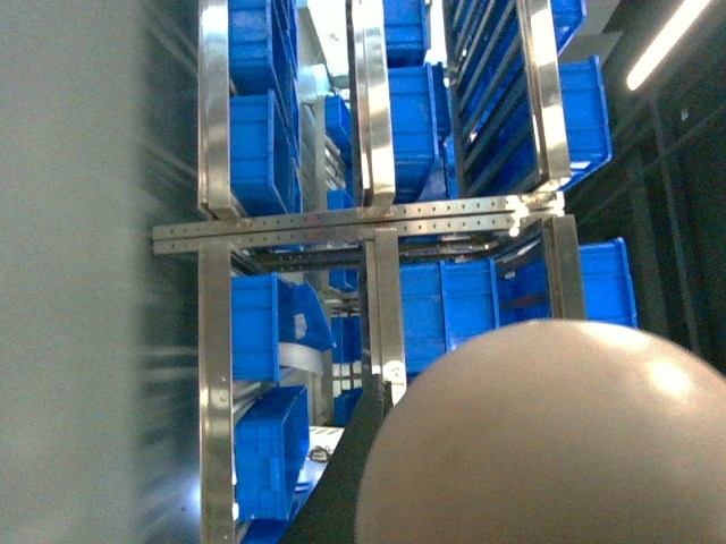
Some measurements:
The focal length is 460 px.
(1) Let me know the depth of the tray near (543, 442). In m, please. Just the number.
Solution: 0.063
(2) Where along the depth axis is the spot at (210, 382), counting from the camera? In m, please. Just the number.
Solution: 1.429
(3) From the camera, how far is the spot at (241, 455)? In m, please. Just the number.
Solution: 1.497
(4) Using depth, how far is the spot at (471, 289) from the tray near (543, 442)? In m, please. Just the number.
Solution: 1.397
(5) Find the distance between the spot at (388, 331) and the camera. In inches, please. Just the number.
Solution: 54.9
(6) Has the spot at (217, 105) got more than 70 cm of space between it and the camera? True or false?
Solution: true
